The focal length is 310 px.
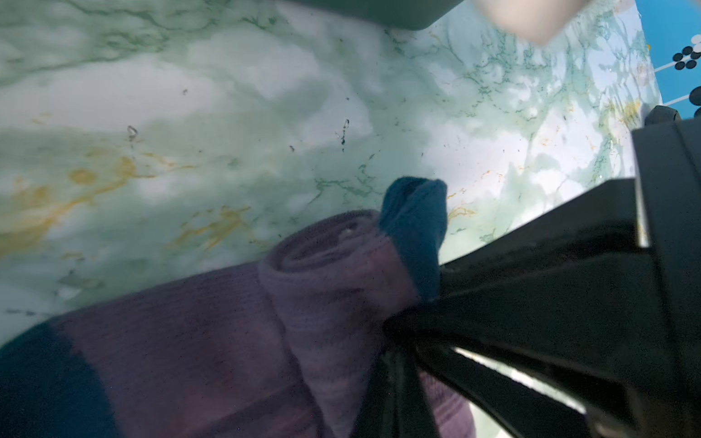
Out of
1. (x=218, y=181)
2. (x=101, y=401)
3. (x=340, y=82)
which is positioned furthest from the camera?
(x=340, y=82)

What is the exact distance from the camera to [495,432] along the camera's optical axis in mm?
167

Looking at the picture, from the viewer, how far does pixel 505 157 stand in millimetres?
192

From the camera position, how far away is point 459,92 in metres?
0.176

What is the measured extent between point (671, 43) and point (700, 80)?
2.68 inches

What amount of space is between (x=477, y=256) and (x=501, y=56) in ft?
0.593

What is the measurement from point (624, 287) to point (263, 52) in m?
0.134

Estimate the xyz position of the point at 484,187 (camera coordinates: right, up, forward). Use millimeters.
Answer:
(84, 19, 179)

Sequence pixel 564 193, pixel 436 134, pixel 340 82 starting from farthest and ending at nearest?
pixel 564 193 → pixel 436 134 → pixel 340 82

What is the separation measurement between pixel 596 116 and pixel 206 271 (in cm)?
35.0

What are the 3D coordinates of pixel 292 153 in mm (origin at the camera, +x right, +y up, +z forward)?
(-23, 26, 127)

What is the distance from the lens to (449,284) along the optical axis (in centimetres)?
9.0

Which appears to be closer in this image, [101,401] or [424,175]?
[101,401]

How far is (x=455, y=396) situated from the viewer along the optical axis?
10.9 cm

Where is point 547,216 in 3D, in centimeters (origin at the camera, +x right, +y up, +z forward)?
(5.2, 0.1, 7.4)

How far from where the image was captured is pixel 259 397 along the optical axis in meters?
0.108

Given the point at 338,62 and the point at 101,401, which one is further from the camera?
the point at 338,62

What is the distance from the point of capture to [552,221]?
0.071m

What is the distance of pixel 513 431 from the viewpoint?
8.1 centimetres

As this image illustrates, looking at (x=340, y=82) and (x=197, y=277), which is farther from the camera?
(x=340, y=82)

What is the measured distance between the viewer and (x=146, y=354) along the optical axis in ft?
0.318

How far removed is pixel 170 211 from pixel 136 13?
6.2 cm

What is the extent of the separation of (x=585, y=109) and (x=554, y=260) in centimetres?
27.9
